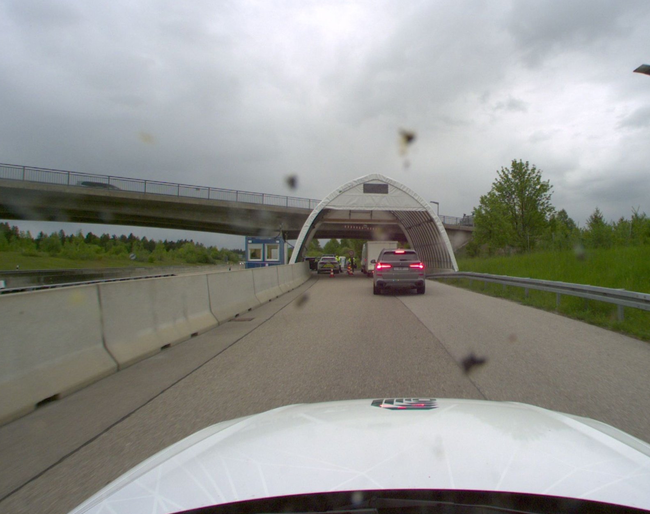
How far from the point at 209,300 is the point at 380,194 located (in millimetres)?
17585

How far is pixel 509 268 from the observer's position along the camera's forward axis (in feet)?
61.0

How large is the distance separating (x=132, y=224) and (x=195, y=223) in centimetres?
736

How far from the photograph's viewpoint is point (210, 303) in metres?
9.44

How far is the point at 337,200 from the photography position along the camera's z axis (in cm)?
2520

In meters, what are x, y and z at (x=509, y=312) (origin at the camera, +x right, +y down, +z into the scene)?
(4.58, 1.37, 9.23)

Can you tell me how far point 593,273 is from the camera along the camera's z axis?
11701 millimetres

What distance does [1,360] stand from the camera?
4435 millimetres

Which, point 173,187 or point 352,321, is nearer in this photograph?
point 352,321

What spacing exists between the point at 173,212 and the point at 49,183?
8767 mm

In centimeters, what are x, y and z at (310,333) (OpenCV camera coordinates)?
(-21, 144, 784)

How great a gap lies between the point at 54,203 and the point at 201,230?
637 inches

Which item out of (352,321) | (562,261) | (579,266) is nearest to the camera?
(352,321)

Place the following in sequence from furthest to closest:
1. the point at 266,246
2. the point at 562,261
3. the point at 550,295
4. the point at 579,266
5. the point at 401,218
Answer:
1. the point at 401,218
2. the point at 266,246
3. the point at 562,261
4. the point at 579,266
5. the point at 550,295

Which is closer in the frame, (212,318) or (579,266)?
(212,318)

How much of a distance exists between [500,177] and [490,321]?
35545mm

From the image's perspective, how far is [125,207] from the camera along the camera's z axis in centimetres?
3792

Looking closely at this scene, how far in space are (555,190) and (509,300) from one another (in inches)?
1246

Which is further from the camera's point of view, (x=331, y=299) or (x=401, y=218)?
(x=401, y=218)

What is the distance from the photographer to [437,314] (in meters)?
9.43

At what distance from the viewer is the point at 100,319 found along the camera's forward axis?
5922 mm

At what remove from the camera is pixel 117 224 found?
47.2 m

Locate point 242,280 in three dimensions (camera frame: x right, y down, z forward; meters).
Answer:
(-2.20, 0.63, 11.90)
